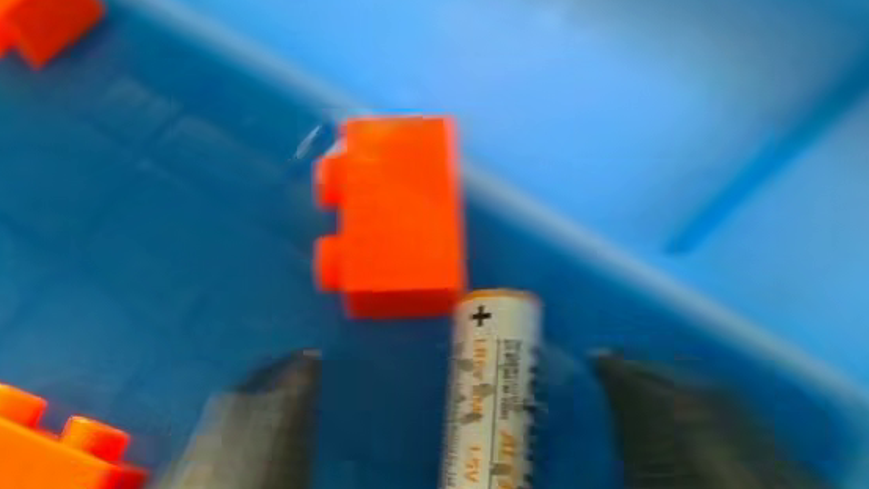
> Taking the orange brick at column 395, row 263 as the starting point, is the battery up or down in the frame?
Down
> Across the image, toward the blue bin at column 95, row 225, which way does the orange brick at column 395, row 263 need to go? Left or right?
Left
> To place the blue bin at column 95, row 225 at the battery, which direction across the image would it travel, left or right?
Right
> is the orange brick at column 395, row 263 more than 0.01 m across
Yep
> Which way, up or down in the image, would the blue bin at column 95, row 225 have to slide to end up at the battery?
Down
